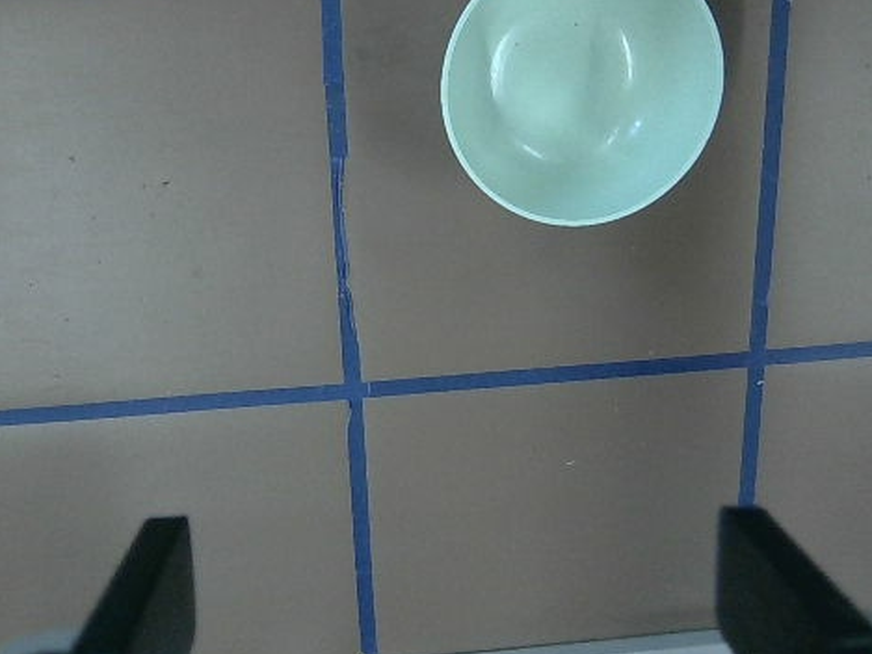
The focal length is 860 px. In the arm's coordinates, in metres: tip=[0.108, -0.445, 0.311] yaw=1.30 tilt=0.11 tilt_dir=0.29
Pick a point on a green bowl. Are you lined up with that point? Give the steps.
Green bowl: at (584, 80)
Going straight down, the gripper lands at: (372, 206)
Gap right in the image ≈ 0.114 m
Gap up in the image ≈ 0.065 m
Image right, in the arm's axes = (cos(yaw), sin(yaw)) = (cos(1.30), sin(1.30)) = (0.267, 0.964)
Image up, in the arm's axes = (-sin(yaw), cos(yaw)) = (-0.964, 0.267)
Move = gap right * image right + gap up * image up = 0.114 * (0.267, 0.964) + 0.065 * (-0.964, 0.267) = (-0.032, 0.127) m
New position = tip + move = (0.108, -0.445) + (-0.032, 0.127) = (0.076, -0.318) m
Length of the move = sqrt((-0.032)^2 + 0.127^2) = 0.131 m
Lined up (within 0.02 m)? 0.131 >= 0.02, so no
